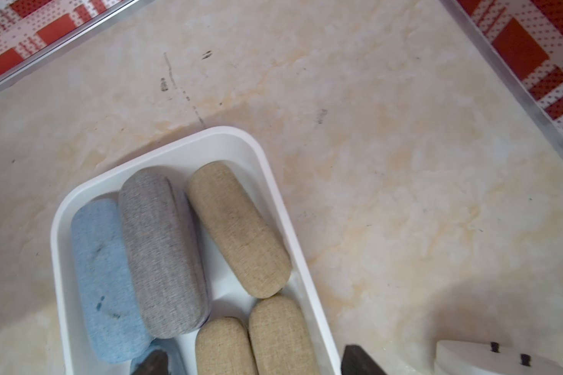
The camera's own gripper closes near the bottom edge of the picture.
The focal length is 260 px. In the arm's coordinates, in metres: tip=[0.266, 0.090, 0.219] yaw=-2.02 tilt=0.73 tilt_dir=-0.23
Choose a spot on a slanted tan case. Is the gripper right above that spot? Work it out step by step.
Slanted tan case: at (237, 232)
Where the gripper would land: (287, 322)
Gap right in the image ≈ -0.051 m
Gap up in the image ≈ 0.088 m
Image right, in the arm's axes = (cos(yaw), sin(yaw)) = (cos(-2.02), sin(-2.02)) = (-0.434, -0.901)
Image up, in the arm's axes = (-sin(yaw), cos(yaw)) = (0.901, -0.434)
Move = gap right * image right + gap up * image up = -0.051 * (-0.434, -0.901) + 0.088 * (0.901, -0.434) = (0.101, 0.008) m
Target = tip + move = (0.266, 0.090) + (0.101, 0.008) = (0.367, 0.098) m
Distance to move = sqrt(0.101^2 + 0.008^2) = 0.101 m
Lined up (within 0.02 m)? 0.101 >= 0.02, so no
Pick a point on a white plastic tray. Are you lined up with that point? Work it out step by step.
White plastic tray: at (163, 152)
Where the gripper would land: (287, 322)
Gap right in the image ≈ -0.127 m
Gap up in the image ≈ 0.166 m
Image right, in the arm's axes = (cos(yaw), sin(yaw)) = (cos(-2.02), sin(-2.02)) = (-0.434, -0.901)
Image up, in the arm's axes = (-sin(yaw), cos(yaw)) = (0.901, -0.434)
Move = gap right * image right + gap up * image up = -0.127 * (-0.434, -0.901) + 0.166 * (0.901, -0.434) = (0.205, 0.042) m
Target = tip + move = (0.266, 0.090) + (0.205, 0.042) = (0.471, 0.132) m
Distance to move = sqrt(0.205^2 + 0.042^2) = 0.209 m
Lined up (within 0.02 m)? 0.209 >= 0.02, so no
